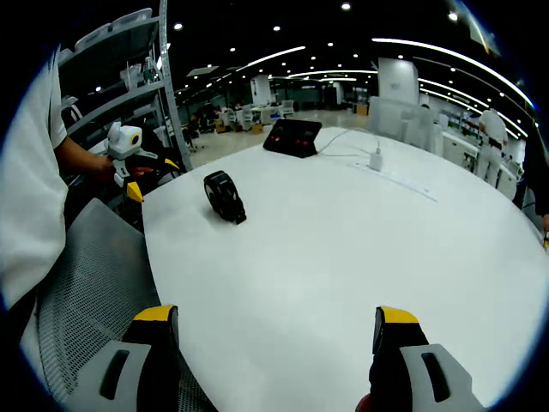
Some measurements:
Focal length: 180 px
- I'm checking: the point at (205,236) further than 0.4 m from the camera? (Y/N)
= N
- Taking 0.14 m as the threshold, is the point at (244,299) beyond it from the camera? (Y/N)
= Y
- How far are the point at (270,86) and the point at (205,236) from each other in m? Roughly is fine. Number only.
= 6.08
- Could you estimate how far the point at (270,86) is from the camera in m? Roughly is fine. Number only.
= 4.69
